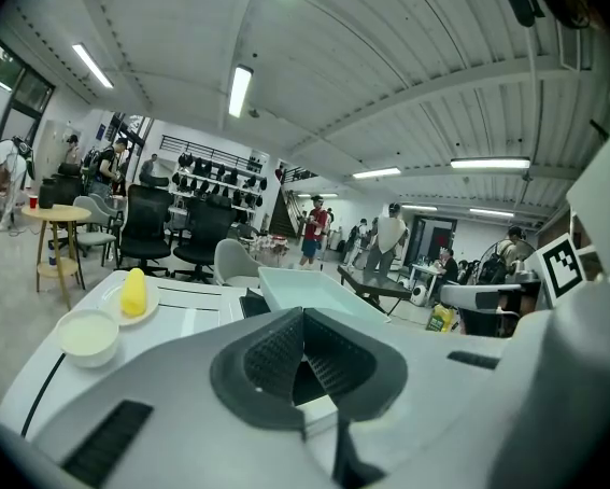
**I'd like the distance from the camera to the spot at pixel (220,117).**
8.1 feet.

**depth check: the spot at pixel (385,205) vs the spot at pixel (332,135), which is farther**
The spot at pixel (385,205).

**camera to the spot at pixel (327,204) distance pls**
16.3 feet.

